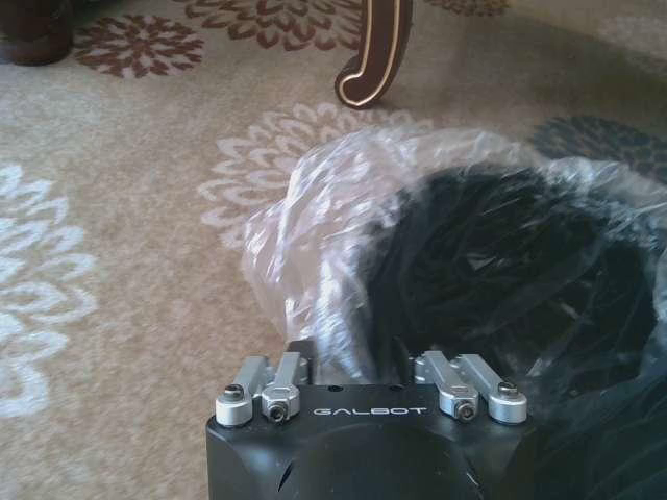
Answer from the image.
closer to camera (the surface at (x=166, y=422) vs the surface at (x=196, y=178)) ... the surface at (x=166, y=422)
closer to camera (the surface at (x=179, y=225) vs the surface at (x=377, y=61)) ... the surface at (x=179, y=225)
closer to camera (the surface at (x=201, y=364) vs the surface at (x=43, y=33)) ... the surface at (x=201, y=364)
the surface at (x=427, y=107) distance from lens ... 73.5 centimetres
